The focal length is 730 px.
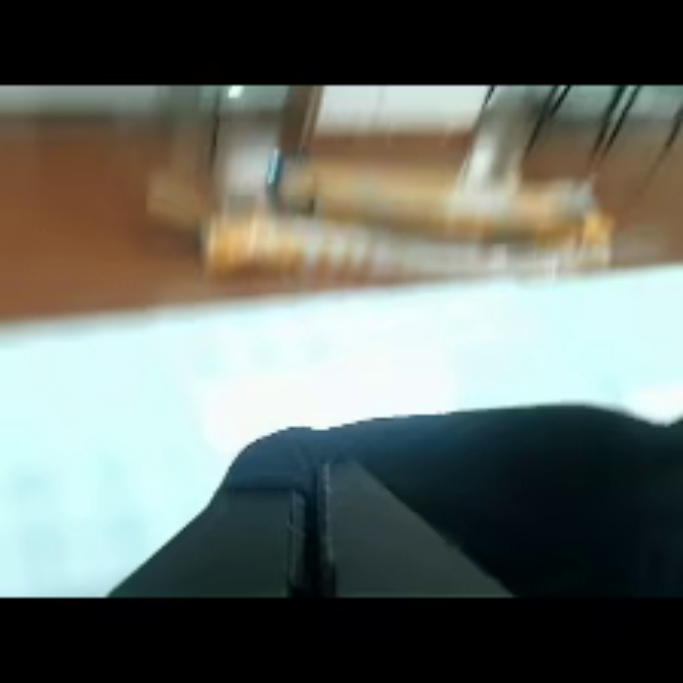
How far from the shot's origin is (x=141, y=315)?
96.5 centimetres

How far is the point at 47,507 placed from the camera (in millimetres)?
686

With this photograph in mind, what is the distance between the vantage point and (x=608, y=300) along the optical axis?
1.198 meters

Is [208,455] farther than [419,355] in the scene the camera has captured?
No

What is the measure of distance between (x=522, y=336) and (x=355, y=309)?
25.5 cm

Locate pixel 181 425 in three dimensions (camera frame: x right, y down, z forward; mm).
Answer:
(-149, 78, 798)

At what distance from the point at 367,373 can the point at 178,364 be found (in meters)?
0.237

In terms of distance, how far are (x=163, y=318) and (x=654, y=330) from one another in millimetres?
765

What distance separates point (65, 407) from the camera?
2.552 ft

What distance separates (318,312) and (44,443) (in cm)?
40.5

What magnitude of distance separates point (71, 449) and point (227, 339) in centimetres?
24.8

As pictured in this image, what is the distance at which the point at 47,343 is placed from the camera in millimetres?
840

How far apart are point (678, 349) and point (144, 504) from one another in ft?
2.831

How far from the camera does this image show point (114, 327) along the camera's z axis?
2.988 ft

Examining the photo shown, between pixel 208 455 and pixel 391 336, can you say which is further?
pixel 391 336

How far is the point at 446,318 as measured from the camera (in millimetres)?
1054

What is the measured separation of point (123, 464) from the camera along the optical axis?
0.741 m

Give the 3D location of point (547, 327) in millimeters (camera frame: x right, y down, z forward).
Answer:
(344, -39, 1099)

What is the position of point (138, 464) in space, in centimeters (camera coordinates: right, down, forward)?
(-18.3, 11.4, 74.6)

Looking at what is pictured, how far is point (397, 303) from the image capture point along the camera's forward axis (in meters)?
1.053
